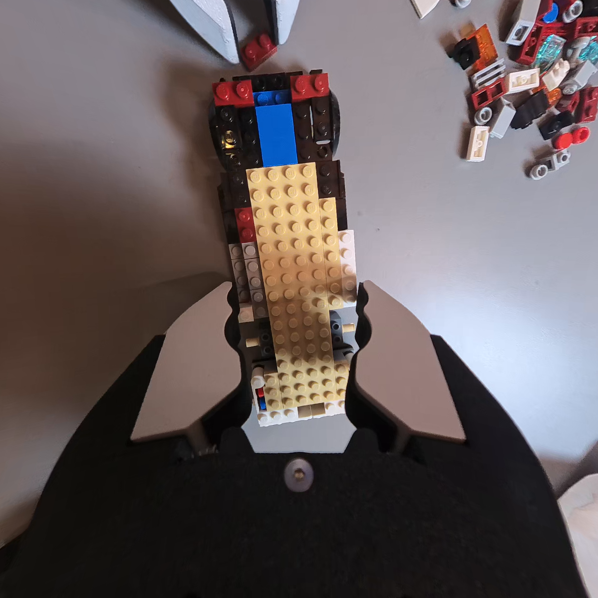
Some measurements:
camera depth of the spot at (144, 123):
12.2 centimeters
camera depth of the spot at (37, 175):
12.3 centimeters
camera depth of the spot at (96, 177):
12.6 centimeters
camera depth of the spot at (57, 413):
15.5 centimeters
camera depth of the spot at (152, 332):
14.9 centimeters
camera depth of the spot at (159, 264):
14.0 centimeters
